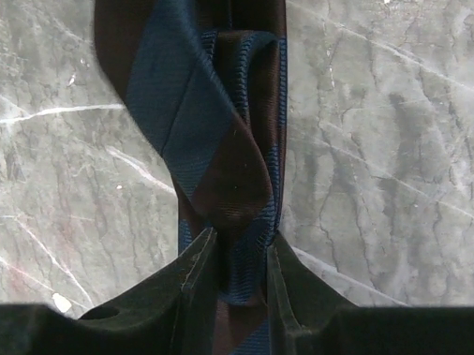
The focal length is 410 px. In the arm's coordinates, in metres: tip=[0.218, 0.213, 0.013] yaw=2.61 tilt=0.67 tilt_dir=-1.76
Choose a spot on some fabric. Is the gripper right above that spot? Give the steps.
Fabric: at (190, 22)
Where the gripper would land: (241, 240)
Offset right in the picture ≈ -0.009 m
Offset up in the picture ≈ 0.073 m
Picture right, in the arm's axes = (cos(yaw), sin(yaw)) = (cos(2.61), sin(2.61)) = (-0.862, 0.507)
Picture up, in the arm's axes = (-sin(yaw), cos(yaw)) = (-0.507, -0.862)
Move = offset right × picture right + offset up × picture up = -0.009 × (-0.862, 0.507) + 0.073 × (-0.507, -0.862) = (-0.029, -0.067) m
New position = tip + move = (0.218, 0.213) + (-0.029, -0.067) = (0.189, 0.146) m
Distance to move = √((-0.029)² + (-0.067)²) = 0.073 m
Lined up (within 0.02 m)? 0.073 ≥ 0.02, so no
